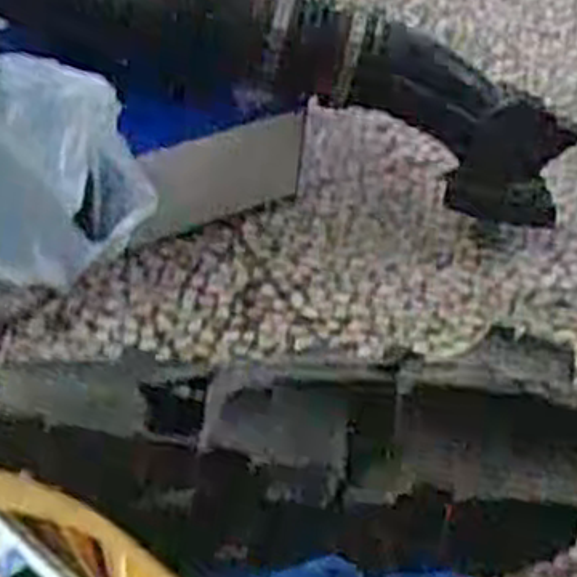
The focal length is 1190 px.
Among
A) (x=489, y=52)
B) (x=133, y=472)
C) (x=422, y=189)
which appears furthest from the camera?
(x=489, y=52)

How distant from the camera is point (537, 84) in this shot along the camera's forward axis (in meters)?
1.117

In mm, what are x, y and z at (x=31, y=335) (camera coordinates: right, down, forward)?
(-164, 30, 757)

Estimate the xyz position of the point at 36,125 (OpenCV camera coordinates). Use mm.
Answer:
(-147, -95, 689)

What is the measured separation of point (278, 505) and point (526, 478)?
12.8 cm

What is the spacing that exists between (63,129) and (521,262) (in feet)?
1.174

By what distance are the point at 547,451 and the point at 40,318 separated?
332 millimetres

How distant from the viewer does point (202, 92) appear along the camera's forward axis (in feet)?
2.788

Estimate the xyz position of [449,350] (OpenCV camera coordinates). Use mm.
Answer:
(106, 40, 786)

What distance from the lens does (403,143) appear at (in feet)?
3.234

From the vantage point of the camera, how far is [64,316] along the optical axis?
0.771 metres

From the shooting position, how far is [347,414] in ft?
2.029

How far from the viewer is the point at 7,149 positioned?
0.689 m

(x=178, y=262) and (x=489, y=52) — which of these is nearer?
(x=178, y=262)

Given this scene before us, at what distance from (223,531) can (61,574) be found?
0.106 metres

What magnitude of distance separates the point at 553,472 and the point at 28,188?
1.112 ft

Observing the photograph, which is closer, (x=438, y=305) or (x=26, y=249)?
(x=26, y=249)

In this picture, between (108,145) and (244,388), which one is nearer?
(244,388)

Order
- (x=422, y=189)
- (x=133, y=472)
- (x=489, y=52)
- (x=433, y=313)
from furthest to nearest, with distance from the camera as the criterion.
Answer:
(x=489, y=52) > (x=422, y=189) > (x=433, y=313) > (x=133, y=472)

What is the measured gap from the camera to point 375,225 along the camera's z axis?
35.12 inches

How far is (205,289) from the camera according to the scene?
0.817 meters

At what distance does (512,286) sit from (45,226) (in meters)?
0.336

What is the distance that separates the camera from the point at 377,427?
0.618 metres
